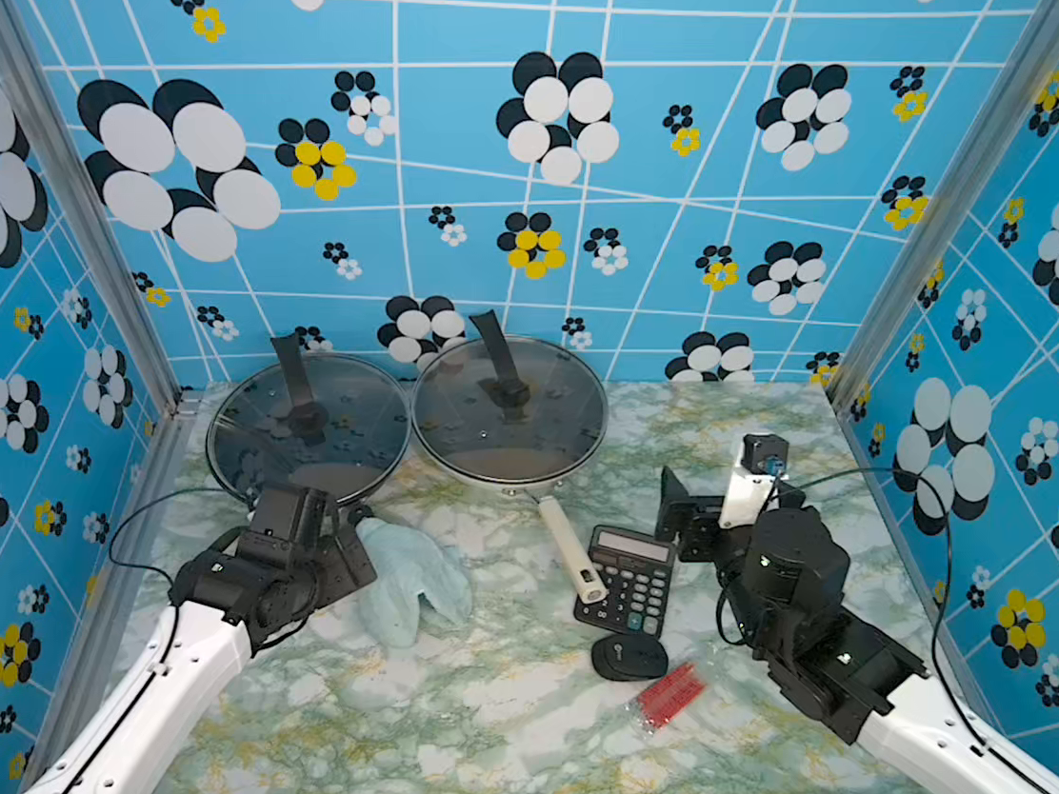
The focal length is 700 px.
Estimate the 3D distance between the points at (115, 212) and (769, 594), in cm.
97.1
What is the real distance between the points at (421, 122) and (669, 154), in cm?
33.4
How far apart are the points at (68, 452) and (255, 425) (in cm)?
30.9
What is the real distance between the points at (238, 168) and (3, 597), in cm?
62.9
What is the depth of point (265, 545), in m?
0.609
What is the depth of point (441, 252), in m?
1.057
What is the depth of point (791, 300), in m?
1.118
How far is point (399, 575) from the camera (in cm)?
86.2
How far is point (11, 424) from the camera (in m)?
0.858
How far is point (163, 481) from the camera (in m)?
1.137
